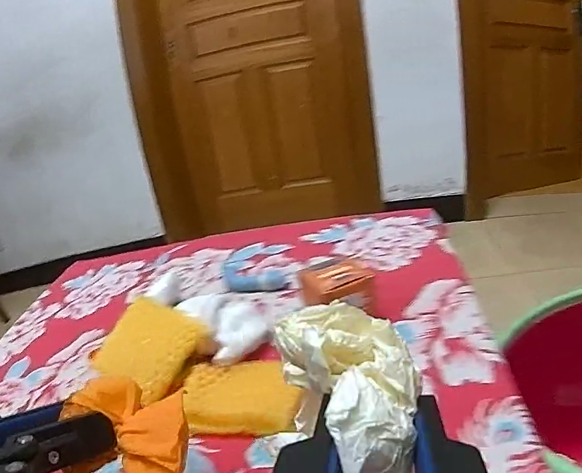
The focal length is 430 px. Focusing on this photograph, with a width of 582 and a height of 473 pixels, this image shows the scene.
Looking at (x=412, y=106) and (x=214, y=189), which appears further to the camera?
(x=214, y=189)

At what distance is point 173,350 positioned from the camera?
30.0 centimetres

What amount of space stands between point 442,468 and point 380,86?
1652 mm

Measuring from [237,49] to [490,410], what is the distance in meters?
1.83

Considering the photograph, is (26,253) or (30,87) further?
(26,253)

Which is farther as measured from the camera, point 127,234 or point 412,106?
point 127,234

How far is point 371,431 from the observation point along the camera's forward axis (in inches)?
3.71

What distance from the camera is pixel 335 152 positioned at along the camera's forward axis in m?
1.89

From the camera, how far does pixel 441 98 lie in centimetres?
156.2

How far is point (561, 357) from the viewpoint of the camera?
347mm

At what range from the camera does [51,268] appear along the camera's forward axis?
205.1 centimetres

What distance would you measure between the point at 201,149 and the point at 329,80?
655 millimetres

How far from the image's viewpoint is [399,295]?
1.195 feet

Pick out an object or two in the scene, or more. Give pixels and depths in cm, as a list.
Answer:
- crumpled cream plastic bag [360,373]: 10.5 cm

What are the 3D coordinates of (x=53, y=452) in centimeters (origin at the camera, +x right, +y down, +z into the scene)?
(-9.5, 7.6, 13.2)

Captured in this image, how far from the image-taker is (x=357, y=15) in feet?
4.83

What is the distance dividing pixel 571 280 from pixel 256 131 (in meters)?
1.42

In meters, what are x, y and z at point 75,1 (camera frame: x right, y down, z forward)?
(-0.977, -1.031, 1.510)
